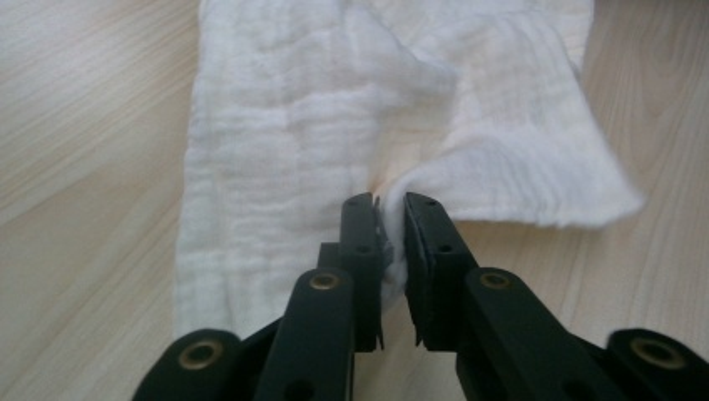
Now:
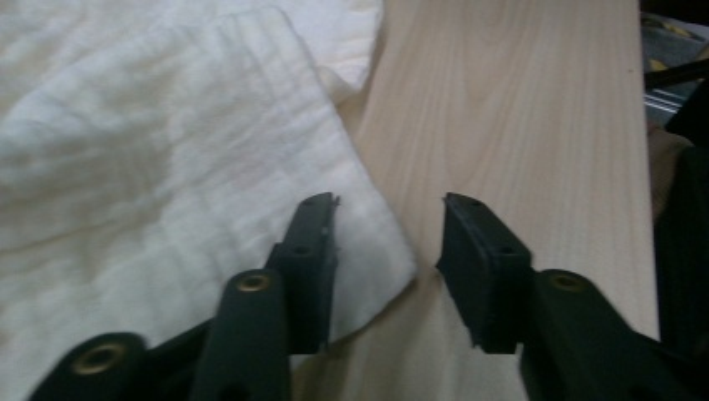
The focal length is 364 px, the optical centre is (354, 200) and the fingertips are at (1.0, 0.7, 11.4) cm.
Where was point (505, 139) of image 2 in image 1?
[677, 146]
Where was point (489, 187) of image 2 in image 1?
[665, 177]
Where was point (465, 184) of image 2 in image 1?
[647, 171]
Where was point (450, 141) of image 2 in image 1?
[634, 138]
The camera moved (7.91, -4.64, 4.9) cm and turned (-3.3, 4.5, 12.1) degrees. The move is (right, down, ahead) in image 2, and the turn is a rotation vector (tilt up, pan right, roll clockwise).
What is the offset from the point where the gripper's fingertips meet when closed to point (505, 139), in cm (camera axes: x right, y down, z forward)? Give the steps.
Same point in image 1: (677, 146)
Lens distortion: small
With the camera's turn undone = (677, 146) rotated by (3.3, -4.5, -12.1) degrees = (614, 68)
Disparity in x = 614 − 505 = 109 px
Pixels from centre = 614 − 354 = 260 px
Depth = (focal length × move right − pixels from centre × move ahead) / disparity = (364 × 7.91 − 260 × 4.9) / 109 = (2879.24 − 1274) / 109 = 1605.24 / 109 = 14.7 cm
Right of the camera = (x − centre x) × depth / focal length = (505 − 354) × 14.7 / 364 = 6.1 cm
Down from the camera = (y − centre y) × depth / focal length = (139 − 200) × 14.7 / 364 = -2.5 cm
From the fingertips = (right, down, depth) − fingertips = (6.1, -2.5, 14.7) − (1.0, 0.7, 11.4) = (5.1, -3.2, 3.3) cm
If I closed now, would that point be between the fingertips? no
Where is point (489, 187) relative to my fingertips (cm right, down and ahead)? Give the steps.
Same point in image 1: (665, 177)
Lens distortion: small
With the camera's turn undone = (665, 177) rotated by (3.3, -4.5, -12.1) degrees = (608, 99)
Disparity in x = 608 − 489 = 119 px
Pixels from centre = 608 − 354 = 254 px
Depth = (focal length × move right − pixels from centre × move ahead) / disparity = (364 × 7.91 − 254 × 4.9) / 119 = (2879.24 − 1244.6) / 119 = 1634.64 / 119 = 13.7 cm
Right of the camera = (x − centre x) × depth / focal length = (489 − 354) × 13.7 / 364 = 5.1 cm
Down from the camera = (y − centre y) × depth / focal length = (187 − 200) × 13.7 / 364 = -0.5 cm
From the fingertips = (right, down, depth) − fingertips = (5.1, -0.5, 13.7) − (1.0, 0.7, 11.4) = (4.1, -1.2, 2.3) cm
If I closed now, would that point be between the fingertips? no
